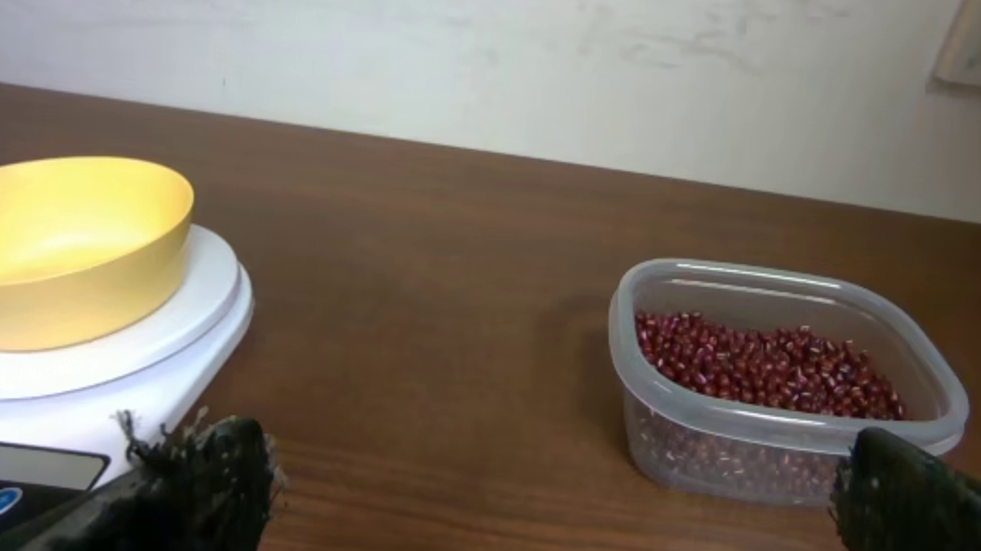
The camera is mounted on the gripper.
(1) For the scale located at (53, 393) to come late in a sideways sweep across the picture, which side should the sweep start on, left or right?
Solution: right
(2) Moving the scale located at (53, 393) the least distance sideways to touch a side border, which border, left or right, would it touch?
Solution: left
